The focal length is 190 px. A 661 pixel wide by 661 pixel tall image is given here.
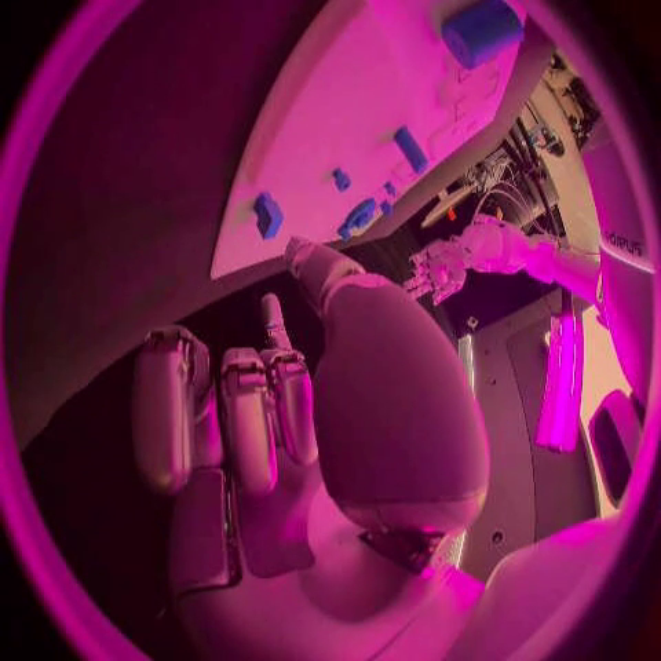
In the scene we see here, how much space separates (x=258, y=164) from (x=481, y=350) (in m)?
2.979

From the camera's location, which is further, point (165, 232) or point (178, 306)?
point (178, 306)

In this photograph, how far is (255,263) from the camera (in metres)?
0.234

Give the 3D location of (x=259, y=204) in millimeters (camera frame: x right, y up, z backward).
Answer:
(-49, 76, -124)

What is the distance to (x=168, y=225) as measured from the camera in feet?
0.301

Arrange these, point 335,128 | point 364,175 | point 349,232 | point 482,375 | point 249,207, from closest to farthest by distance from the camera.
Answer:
point 335,128 < point 249,207 < point 364,175 < point 349,232 < point 482,375

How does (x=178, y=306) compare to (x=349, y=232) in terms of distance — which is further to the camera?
(x=349, y=232)

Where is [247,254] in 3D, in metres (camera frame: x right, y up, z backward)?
(-0.087, 0.069, -0.194)

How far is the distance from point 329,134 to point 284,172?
3.7 cm

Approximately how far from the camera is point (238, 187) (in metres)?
0.105

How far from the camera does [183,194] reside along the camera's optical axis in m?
0.084

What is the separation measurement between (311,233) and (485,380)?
8.128 ft

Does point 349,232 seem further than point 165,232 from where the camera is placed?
Yes

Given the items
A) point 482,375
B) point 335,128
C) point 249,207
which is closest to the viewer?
point 335,128

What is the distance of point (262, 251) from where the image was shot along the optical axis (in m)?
0.213

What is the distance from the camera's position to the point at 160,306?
0.502 ft

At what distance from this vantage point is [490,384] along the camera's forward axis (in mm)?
1601

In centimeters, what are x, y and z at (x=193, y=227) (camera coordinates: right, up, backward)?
(-9.8, 6.2, -11.2)

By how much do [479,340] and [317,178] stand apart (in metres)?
3.098

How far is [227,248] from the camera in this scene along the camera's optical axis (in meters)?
0.157

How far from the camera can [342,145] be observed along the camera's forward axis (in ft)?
0.365

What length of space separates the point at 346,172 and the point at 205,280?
17.4cm

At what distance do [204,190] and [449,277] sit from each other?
43.5 centimetres
